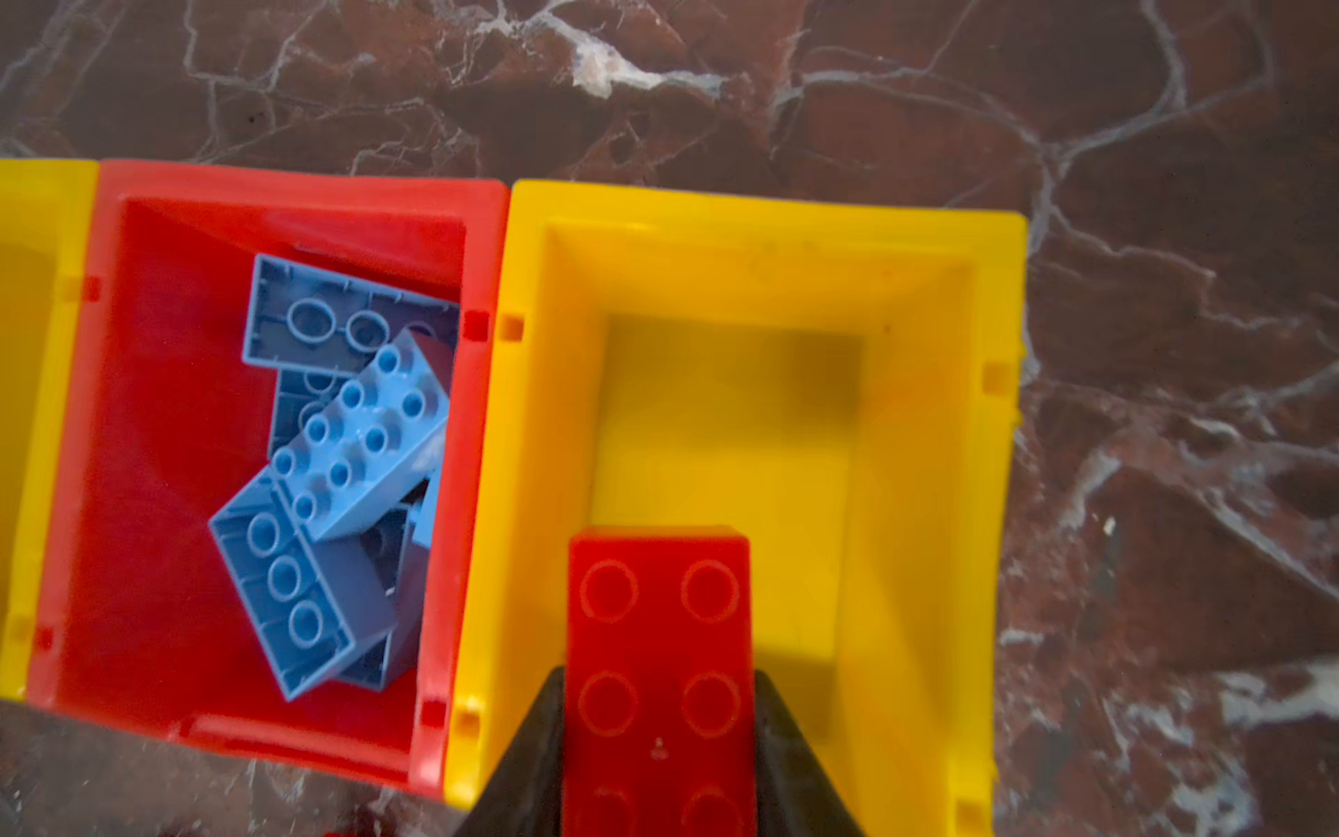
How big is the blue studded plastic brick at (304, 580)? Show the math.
Physical size: about 6.7 cm
Edges: (257, 476), (345, 668)
Size in the image = sqrt((345 - 257)^2 + (668 - 476)^2) = 211 px
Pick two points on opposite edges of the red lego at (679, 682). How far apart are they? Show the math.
Physical size: about 3.0 cm
Edges: (565, 682), (753, 682)
Size in the image = 753 - 565 = 188 px
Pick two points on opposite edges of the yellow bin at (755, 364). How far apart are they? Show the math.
Physical size: about 11.9 cm
Edges: (480, 492), (1000, 528)
Size in the image = sqrt((1000 - 480)^2 + (528 - 492)^2) = 521 px
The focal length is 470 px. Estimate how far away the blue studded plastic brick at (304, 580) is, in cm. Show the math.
Depth = focal length * physical size / size in the image = 470 * 6.7 / 211 = 14.9 cm
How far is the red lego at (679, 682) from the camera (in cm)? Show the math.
Depth = focal length * physical size / size in the image = 470 * 3.0 / 188 = 7.5 cm
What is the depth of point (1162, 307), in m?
0.170
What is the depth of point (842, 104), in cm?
18.6
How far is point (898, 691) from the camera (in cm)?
12.3
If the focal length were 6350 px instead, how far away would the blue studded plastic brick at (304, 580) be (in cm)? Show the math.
Depth = focal length * physical size / size in the image = 6350 * 6.7 / 211 = 201.6 cm
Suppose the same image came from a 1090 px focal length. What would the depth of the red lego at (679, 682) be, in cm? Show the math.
Depth = focal length * physical size / size in the image = 1090 * 3.0 / 188 = 17.4 cm
